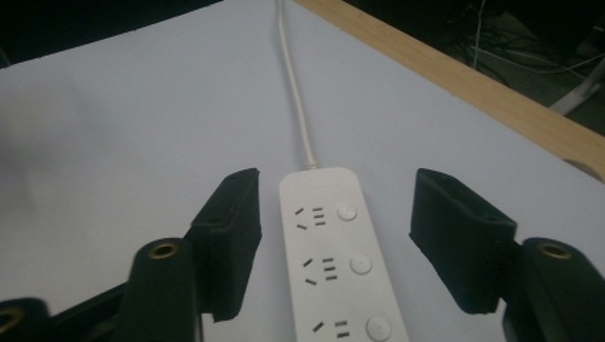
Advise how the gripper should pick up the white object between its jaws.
Grip its long sides gently.
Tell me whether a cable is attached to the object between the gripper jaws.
Yes, a cable is attached to its far end.
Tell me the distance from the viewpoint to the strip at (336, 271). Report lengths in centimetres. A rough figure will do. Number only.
21
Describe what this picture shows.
A white power strip with its cord lies on a pale surface between two dark gripper jaws, with a wooden edge and some cables in the background.
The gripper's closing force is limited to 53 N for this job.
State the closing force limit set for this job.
The closing force limit is 53 N.
